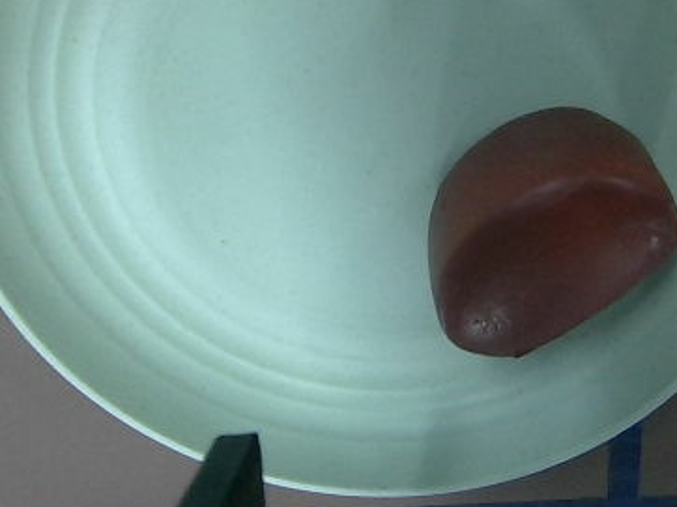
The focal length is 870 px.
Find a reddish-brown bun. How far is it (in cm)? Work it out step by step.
Location: (554, 232)
Edges: (433, 292), (650, 157)
Size in the image = sqrt((650 - 433)^2 + (292 - 157)^2) = 256 px
Physical size: about 6.0 cm
Distance from the camera = focal length * physical size / size in the image = 870 * 6.0 / 256 = 20.4 cm
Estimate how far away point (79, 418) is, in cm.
27.1
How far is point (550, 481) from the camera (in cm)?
28.1
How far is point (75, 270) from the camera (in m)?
0.229
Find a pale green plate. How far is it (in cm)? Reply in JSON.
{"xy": [133, 68], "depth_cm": 21.4}
